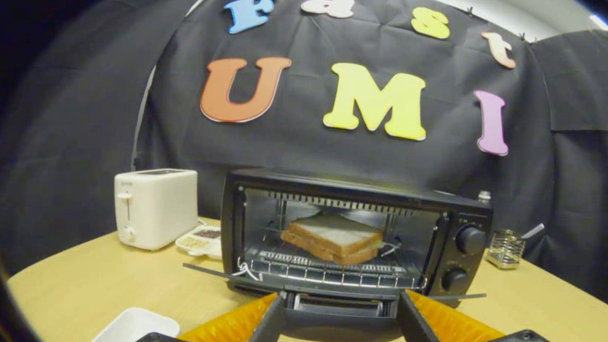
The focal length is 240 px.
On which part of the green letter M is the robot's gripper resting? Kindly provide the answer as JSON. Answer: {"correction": "The letter M is yellow rather than green, and the gripper is not resting on it."}
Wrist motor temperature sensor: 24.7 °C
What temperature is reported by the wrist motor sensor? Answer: The wrist motor sensor reports a temperature of 24.7 °C.
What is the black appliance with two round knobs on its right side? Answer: A toaster oven
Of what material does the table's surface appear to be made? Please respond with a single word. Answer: Wood
how far the smooth boxy toaster seen at column 155, row 207 from the spot at column 169, row 158
Use millimetres. No need to be exact. Answer: 415 mm
please estimate depth for the spot at column 456, row 192
Use millimetres. No need to be exact. Answer: 694 mm
Which object, the spot at column 169, row 158 or the smooth boxy toaster seen at column 155, row 207, has more distance to the camera? Answer: the spot at column 169, row 158
